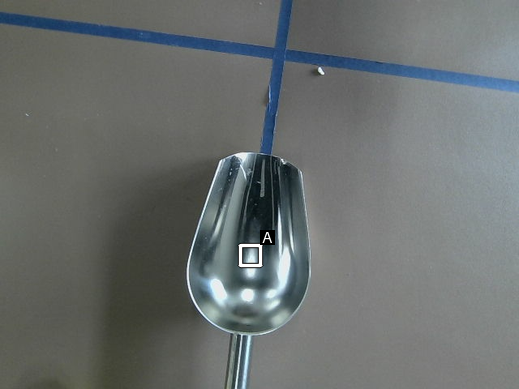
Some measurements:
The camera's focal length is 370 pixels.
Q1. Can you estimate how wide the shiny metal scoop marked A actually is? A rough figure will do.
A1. 97 millimeters

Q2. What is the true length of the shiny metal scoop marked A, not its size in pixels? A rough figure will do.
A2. 148 millimeters

